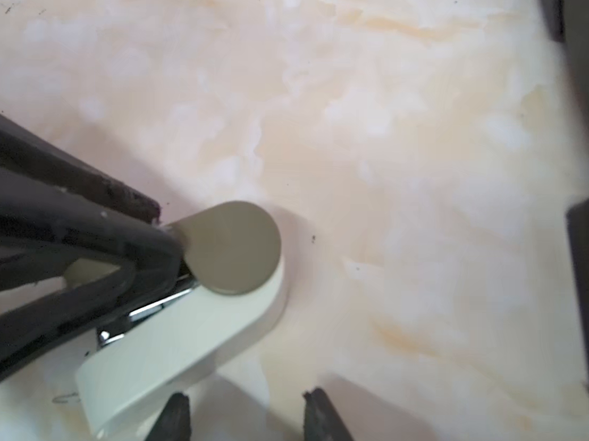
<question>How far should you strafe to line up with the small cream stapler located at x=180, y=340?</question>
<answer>left by 1.5 centimeters</answer>
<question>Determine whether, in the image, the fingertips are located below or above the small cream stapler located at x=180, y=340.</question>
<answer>below</answer>
